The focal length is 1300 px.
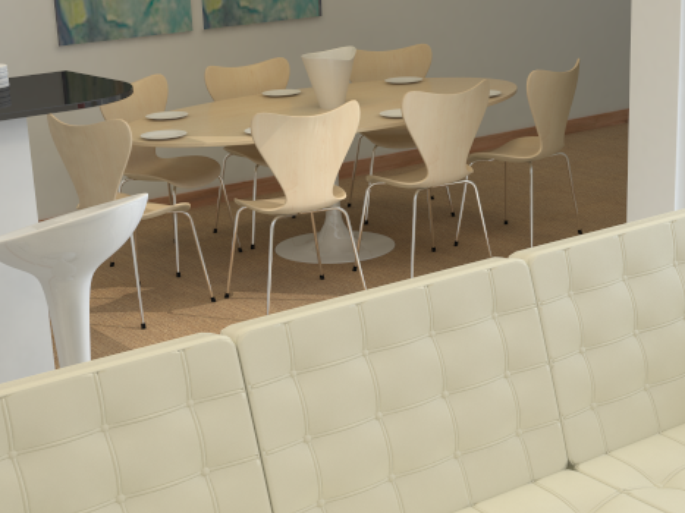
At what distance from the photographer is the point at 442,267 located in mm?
6244

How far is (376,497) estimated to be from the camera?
269cm

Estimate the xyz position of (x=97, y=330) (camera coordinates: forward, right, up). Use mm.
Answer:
(5537, -1052, -318)

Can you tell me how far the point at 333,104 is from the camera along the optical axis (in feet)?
21.0

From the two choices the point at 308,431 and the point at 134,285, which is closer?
the point at 308,431

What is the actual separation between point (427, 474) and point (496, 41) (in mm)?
6405

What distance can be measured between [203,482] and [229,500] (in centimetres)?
7

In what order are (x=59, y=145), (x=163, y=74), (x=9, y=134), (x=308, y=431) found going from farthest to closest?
(x=163, y=74)
(x=59, y=145)
(x=9, y=134)
(x=308, y=431)

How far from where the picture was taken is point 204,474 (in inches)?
97.9

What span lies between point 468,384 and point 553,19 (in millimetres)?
6641

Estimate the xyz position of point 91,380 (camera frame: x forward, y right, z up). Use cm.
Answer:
(237, -46, -23)

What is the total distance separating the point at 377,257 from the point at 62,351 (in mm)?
3134

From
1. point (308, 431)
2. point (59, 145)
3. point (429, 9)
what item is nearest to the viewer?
point (308, 431)

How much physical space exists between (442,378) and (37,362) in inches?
60.2

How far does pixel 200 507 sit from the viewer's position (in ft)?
8.08

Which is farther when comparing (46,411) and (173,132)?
(173,132)

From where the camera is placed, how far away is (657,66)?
533cm

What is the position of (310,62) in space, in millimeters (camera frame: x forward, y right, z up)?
(6330, -159, 943)

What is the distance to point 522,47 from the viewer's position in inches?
353

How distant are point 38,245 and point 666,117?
9.90 ft

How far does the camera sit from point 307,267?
6.34m

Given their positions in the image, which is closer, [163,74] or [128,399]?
[128,399]

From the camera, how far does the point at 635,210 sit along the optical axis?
5.58m
